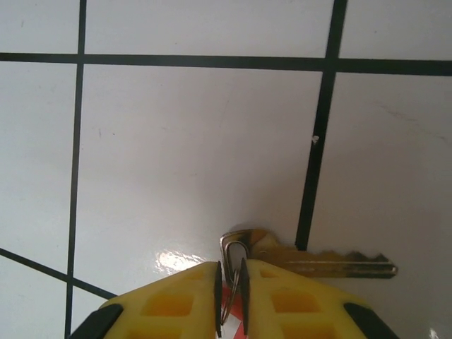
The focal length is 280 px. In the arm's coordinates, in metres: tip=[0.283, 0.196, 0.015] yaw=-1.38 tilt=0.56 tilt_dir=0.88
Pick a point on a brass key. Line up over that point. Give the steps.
Brass key: at (261, 245)
Going straight down, the gripper lands at: (235, 271)
Gap right in the picture ≈ 0.009 m
Gap up in the picture ≈ 0.009 m
Picture right, in the arm's axes = (cos(yaw), sin(yaw)) = (cos(-1.38), sin(-1.38)) = (0.190, -0.982)
Picture up, in the arm's axes = (-sin(yaw), cos(yaw)) = (0.982, 0.190)
Move = gap right · picture right + gap up · picture up = 0.009 · (0.190, -0.982) + 0.009 · (0.982, 0.190) = (0.011, -0.007) m
Target = tip + move = (0.283, 0.196) + (0.011, -0.007) = (0.294, 0.189) m
Length of the move = √(0.011² + (-0.007)²) = 0.013 m
Already lined up (within 0.02 m)? 0.013 < 0.02, so yes
